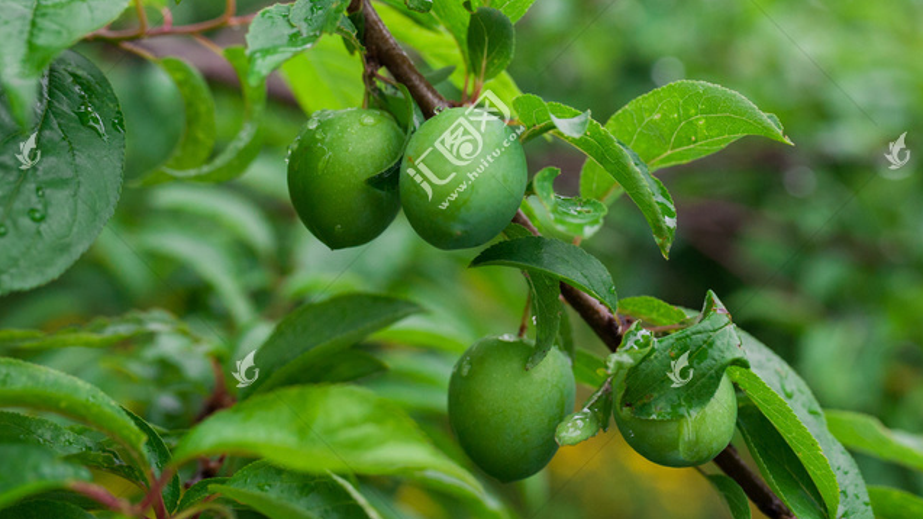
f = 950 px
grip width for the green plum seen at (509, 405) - 3.0 centimeters.
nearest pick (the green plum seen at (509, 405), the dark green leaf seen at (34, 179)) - The dark green leaf.
